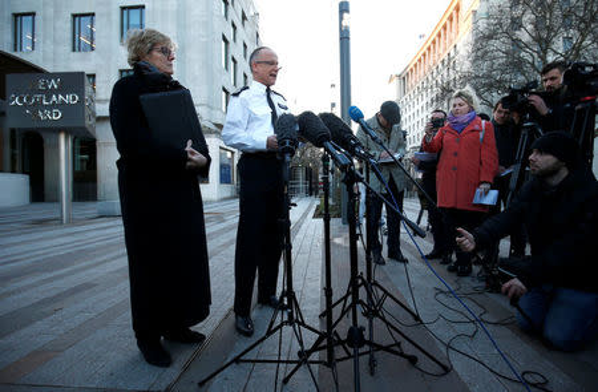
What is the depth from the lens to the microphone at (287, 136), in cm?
176.3
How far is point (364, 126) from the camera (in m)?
2.281
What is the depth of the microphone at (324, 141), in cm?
177.3
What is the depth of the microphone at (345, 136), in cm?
201.8
